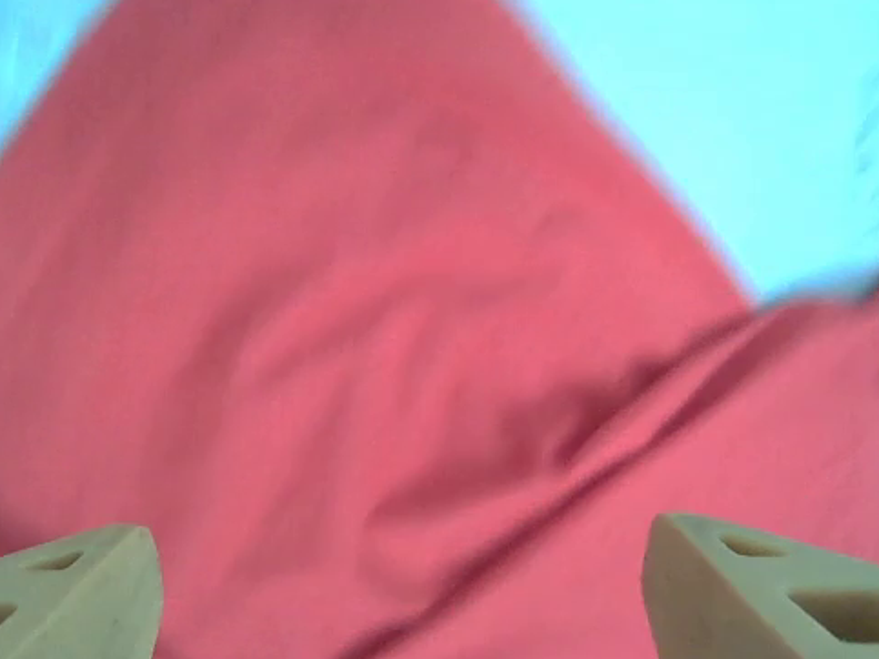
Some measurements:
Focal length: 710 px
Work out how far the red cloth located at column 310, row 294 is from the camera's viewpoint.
20.0 cm

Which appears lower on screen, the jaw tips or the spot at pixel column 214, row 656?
the spot at pixel column 214, row 656

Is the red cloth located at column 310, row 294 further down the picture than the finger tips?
no

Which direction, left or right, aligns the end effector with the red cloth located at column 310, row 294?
left

